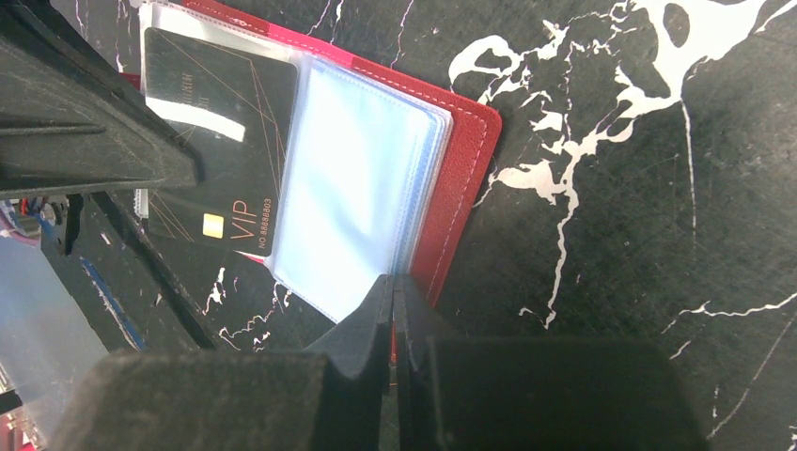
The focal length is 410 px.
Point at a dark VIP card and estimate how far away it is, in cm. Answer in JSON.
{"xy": [220, 88], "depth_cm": 15.4}
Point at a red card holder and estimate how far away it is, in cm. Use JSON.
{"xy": [476, 119], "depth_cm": 12.3}
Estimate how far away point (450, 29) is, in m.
0.125
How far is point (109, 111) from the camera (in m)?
0.146
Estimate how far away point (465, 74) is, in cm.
12.5
